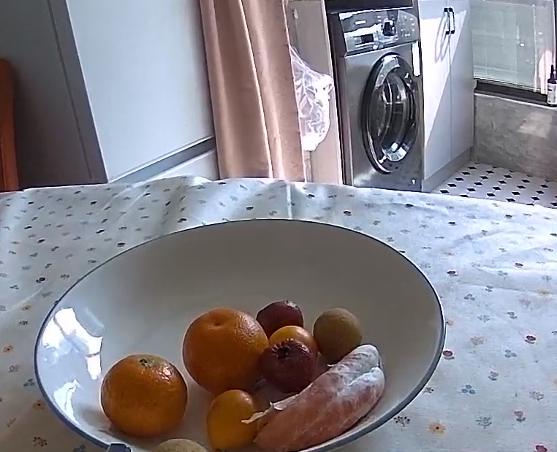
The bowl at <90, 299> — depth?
303 mm, roughly.

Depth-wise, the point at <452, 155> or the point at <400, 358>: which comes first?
It's the point at <400, 358>.

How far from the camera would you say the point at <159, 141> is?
Roughly 1154 mm from the viewpoint.

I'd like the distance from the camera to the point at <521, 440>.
Estimated at 225 mm.

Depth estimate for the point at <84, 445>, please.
The point at <84, 445> sits about 238 mm away.

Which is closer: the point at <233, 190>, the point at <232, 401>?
The point at <232, 401> is closer.

